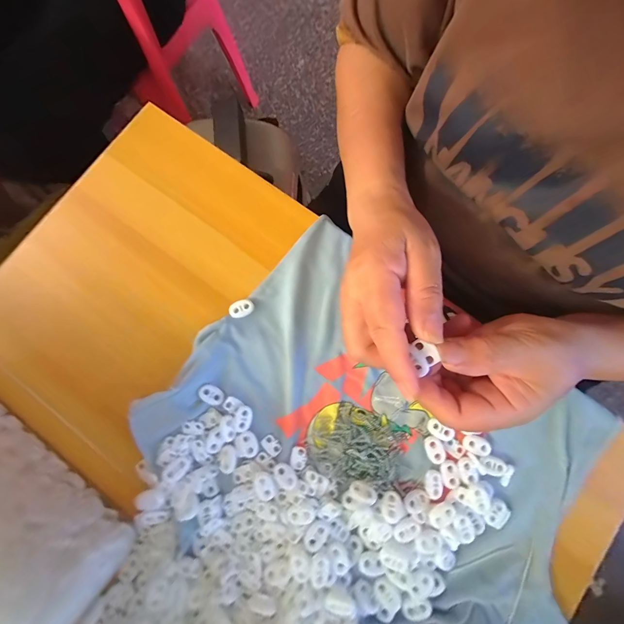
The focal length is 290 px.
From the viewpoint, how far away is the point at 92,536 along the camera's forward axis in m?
0.216

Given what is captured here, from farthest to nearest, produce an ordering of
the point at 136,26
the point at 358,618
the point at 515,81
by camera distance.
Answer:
the point at 136,26
the point at 358,618
the point at 515,81

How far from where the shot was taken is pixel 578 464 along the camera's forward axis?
0.792 feet

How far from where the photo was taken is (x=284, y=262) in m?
0.278

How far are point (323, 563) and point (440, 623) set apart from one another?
0.341 feet

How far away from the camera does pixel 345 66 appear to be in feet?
0.895

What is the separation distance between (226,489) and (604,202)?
339 millimetres

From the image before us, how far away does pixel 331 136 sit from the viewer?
916mm

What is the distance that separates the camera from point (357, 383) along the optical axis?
26.1 cm

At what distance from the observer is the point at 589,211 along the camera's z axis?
179 mm

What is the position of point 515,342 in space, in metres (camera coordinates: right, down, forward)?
(0.122, 0.018, 0.171)

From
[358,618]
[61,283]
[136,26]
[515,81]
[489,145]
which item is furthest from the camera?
[136,26]

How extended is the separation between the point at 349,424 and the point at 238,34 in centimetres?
127.8

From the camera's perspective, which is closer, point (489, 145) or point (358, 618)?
point (489, 145)

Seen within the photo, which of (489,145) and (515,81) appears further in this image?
(489,145)

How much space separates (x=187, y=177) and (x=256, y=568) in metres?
0.364

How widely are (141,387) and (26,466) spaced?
9.5 cm

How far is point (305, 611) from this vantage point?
0.214m

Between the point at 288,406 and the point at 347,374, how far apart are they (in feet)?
0.197

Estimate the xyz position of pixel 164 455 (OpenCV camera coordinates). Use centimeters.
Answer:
(-12.7, 12.4, 24.6)

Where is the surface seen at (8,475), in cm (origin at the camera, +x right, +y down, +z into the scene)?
(-22.6, 12.2, 21.4)

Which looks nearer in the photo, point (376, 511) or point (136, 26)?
point (376, 511)

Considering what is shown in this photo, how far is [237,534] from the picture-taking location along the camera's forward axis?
9.37 inches
